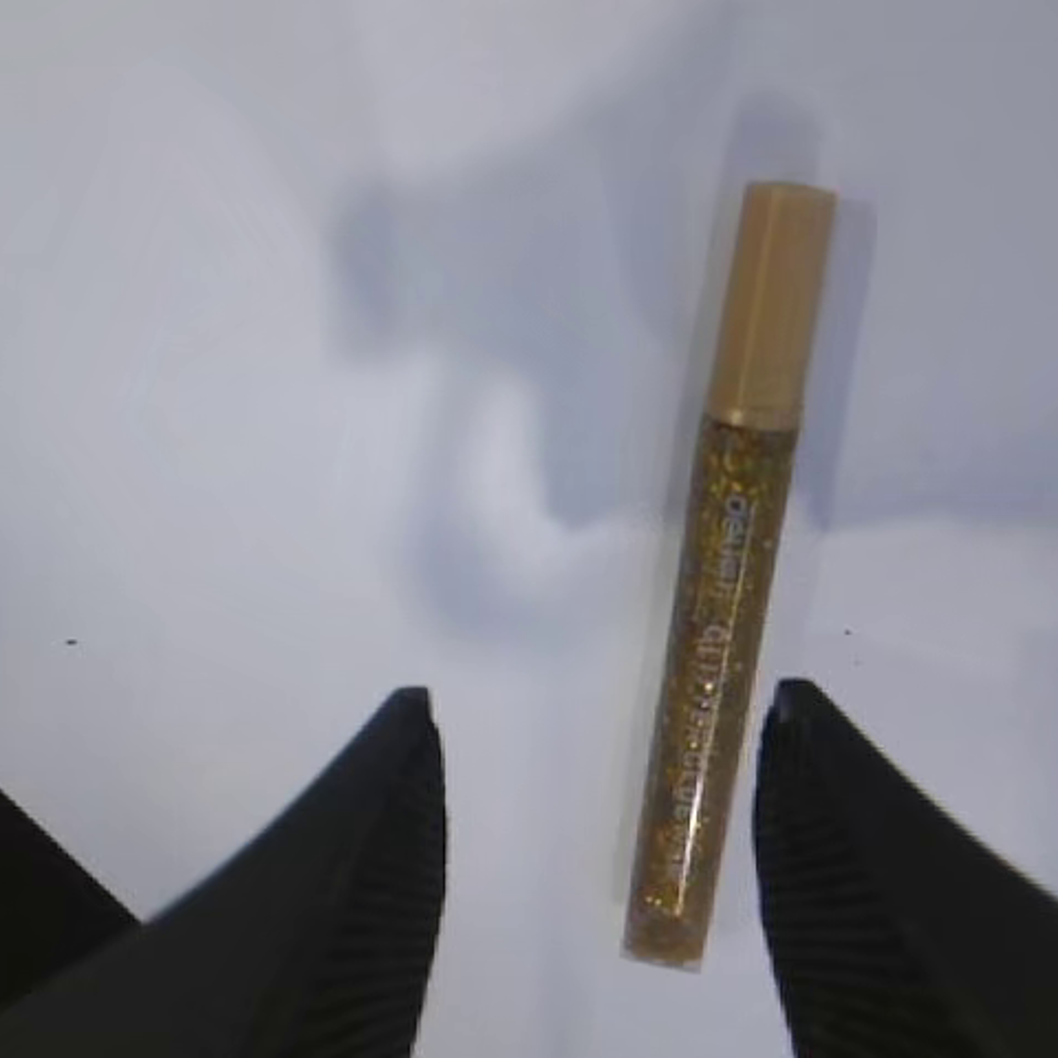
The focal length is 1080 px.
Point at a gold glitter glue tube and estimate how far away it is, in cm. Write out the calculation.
Location: (750, 419)
Edges: (681, 566), (770, 581)
Size in the image = sqrt((770 - 681)^2 + (581 - 566)^2) = 90 px
True size: about 1.3 cm
Depth = focal length * true size / size in the image = 1080 * 1.3 / 90 = 15.6 cm
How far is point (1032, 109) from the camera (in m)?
0.146
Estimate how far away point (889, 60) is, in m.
0.146
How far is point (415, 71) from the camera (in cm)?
15.3
